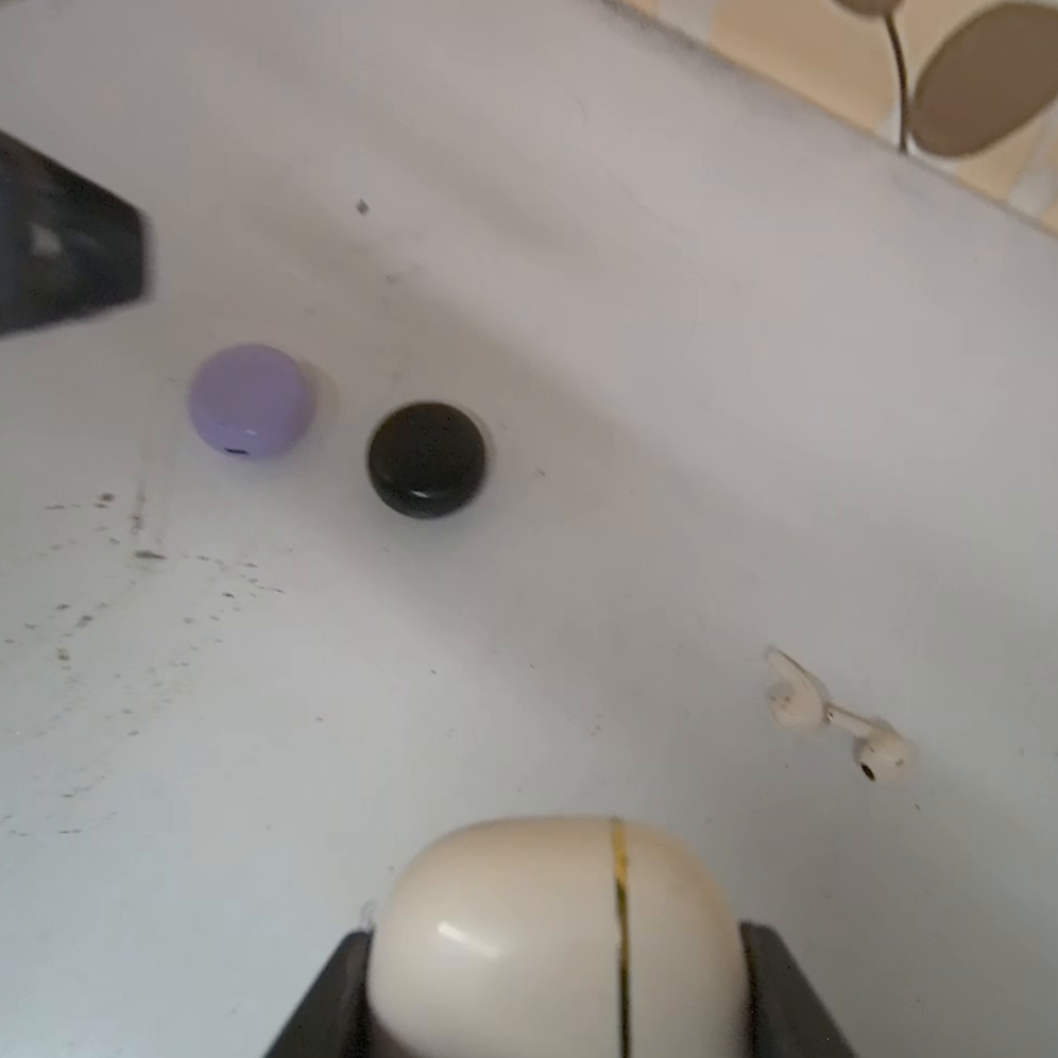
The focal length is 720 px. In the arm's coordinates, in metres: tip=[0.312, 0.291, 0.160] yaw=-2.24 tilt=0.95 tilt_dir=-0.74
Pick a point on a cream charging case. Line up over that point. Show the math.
Cream charging case: at (536, 1030)
Spot straight below the gripper: (548, 974)
Gap right in the image ≈ -0.003 m
Gap up in the image ≈ -0.005 m
Image right, in the arm's axes = (cos(yaw), sin(yaw)) = (cos(-2.24), sin(-2.24)) = (-0.620, -0.784)
Image up, in the arm's axes = (-sin(yaw), cos(yaw)) = (0.784, -0.620)
Move = gap right × image right + gap up × image up = -0.003 × (-0.620, -0.784) + (-0.005) × (0.784, -0.620) = (-0.002, 0.005) m
New position = tip + move = (0.312, 0.291) + (-0.002, 0.005) = (0.310, 0.296) m
Length of the move = √((-0.002)² + 0.005²) = 0.005 m
Already lined up (within 0.02 m)? 0.005 < 0.02, so yes
